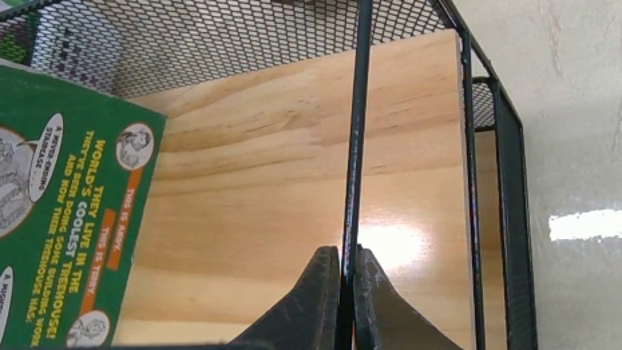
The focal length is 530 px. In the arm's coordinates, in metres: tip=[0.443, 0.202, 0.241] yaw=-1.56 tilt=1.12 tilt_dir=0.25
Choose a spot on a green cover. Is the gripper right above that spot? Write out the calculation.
Green cover: at (34, 163)
Going straight down, the gripper lands at: (415, 267)
Offset right in the image ≈ -0.127 m
Offset up in the image ≈ 0.038 m
Image right, in the arm's axes = (cos(yaw), sin(yaw)) = (cos(-1.56), sin(-1.56)) = (0.011, -1.000)
Image up, in the arm's axes = (-sin(yaw), cos(yaw)) = (1.000, 0.011)
Move = offset right · image right + offset up · image up = -0.127 · (0.011, -1.000) + 0.038 · (1.000, 0.011) = (0.037, 0.127) m
Goal = tip + move = (0.443, 0.202) + (0.037, 0.127) = (0.480, 0.329) m
Length of the move = √(0.037² + 0.127²) = 0.132 m
Lined up (within 0.02 m)? 0.132 ≥ 0.02, so no
